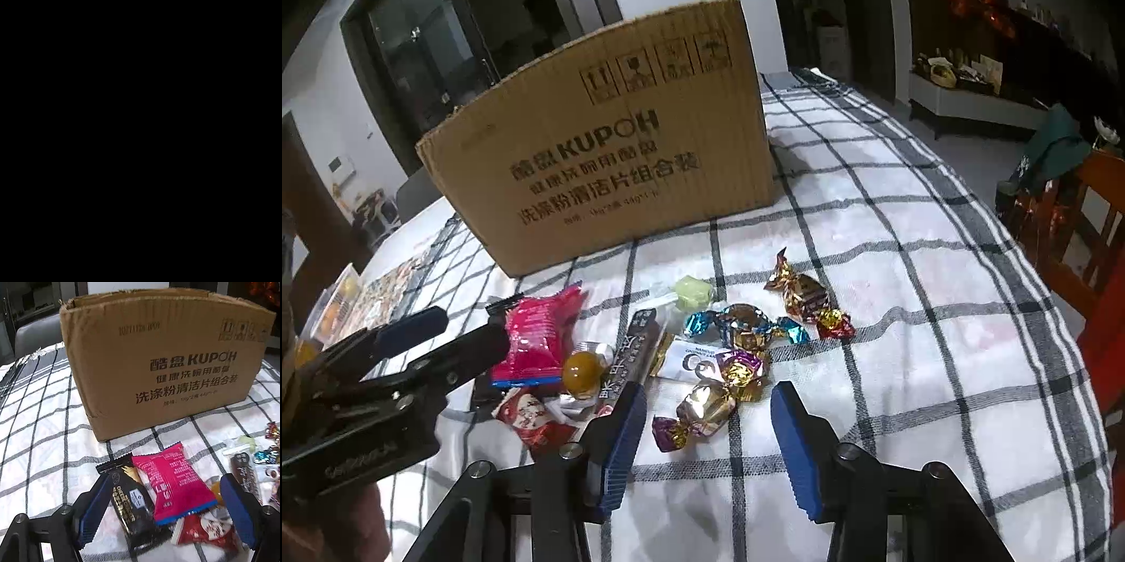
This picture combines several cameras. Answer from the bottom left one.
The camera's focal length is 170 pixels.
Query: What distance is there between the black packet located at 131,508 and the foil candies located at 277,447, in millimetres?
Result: 183 millimetres
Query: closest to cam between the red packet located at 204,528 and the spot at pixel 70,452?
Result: the red packet located at 204,528
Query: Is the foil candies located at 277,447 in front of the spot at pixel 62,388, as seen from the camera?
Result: yes
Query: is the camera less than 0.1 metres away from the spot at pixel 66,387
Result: no
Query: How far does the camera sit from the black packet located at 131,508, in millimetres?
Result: 141 millimetres
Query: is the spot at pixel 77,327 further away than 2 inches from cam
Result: yes
